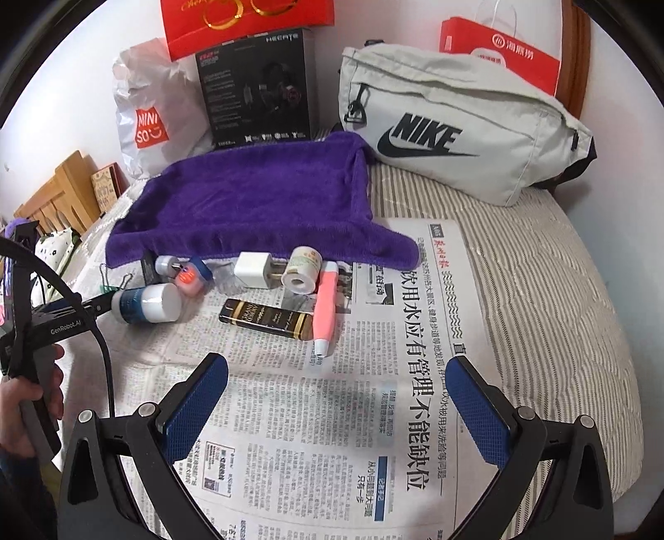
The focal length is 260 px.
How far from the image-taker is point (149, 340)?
7.55 inches

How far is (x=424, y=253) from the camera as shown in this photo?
0.242 meters

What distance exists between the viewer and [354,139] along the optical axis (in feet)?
1.096

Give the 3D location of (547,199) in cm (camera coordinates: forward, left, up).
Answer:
(33.4, -38.7, 15.4)

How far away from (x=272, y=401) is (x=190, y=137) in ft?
1.685

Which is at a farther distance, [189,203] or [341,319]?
[189,203]

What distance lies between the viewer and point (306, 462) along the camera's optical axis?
137 mm

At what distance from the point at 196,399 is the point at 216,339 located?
13.3 centimetres

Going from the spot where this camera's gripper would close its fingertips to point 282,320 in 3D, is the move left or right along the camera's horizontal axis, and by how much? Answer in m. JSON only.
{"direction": "left", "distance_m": 0.044}

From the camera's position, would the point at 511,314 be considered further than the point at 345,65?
No

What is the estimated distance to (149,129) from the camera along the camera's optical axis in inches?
12.54

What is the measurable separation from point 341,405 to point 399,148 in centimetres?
33.0

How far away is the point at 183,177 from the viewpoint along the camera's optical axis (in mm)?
360

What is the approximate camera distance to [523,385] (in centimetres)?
15.8

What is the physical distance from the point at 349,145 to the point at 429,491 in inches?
16.07

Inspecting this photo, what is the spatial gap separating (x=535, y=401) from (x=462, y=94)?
1.170 feet

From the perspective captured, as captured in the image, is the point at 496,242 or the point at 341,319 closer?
the point at 341,319

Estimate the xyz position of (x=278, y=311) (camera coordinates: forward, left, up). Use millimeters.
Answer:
(203, 48, -23)

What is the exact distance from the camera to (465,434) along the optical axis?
0.467 ft

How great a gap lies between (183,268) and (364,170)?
237mm

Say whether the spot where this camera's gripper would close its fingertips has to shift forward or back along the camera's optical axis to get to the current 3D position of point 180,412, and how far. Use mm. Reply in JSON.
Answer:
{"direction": "back", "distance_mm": 66}

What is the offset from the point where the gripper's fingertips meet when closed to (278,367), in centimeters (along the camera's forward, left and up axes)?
(4.8, 4.4, -2.6)

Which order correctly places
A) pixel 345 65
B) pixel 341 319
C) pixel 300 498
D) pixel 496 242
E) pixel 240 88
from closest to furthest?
pixel 300 498, pixel 341 319, pixel 496 242, pixel 345 65, pixel 240 88

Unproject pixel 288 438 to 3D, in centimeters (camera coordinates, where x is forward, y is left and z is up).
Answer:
(14.7, 3.3, -10.5)

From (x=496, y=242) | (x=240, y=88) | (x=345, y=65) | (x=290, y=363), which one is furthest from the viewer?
(x=240, y=88)

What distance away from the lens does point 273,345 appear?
0.194 m

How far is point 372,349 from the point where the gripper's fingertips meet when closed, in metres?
0.066
